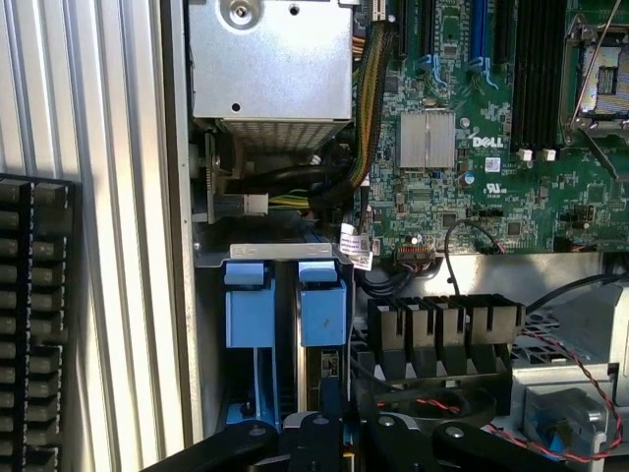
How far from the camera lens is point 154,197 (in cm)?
31.2

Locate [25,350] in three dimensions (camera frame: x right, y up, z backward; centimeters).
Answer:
(-21.5, -8.2, -28.5)

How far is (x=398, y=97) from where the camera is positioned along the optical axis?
296 millimetres

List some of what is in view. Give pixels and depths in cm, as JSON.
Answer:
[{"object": "grey cage", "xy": [211, 259], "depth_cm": 17.2}]

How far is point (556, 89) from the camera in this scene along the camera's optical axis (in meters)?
0.304

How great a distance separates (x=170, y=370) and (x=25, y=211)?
0.168 m

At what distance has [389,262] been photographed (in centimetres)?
31.6

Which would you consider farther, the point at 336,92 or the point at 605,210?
the point at 605,210

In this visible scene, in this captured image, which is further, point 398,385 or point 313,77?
point 398,385

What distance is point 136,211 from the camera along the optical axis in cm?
31.2

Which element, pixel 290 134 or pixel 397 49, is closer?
pixel 290 134

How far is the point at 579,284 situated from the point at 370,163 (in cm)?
19.8

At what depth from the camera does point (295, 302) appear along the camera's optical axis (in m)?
0.188

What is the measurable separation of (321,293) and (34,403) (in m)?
0.262

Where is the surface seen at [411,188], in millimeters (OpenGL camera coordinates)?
(77, 41, -307)

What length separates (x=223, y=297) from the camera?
0.609 ft

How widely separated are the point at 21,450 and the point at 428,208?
14.42 inches

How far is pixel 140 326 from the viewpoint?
0.326 m
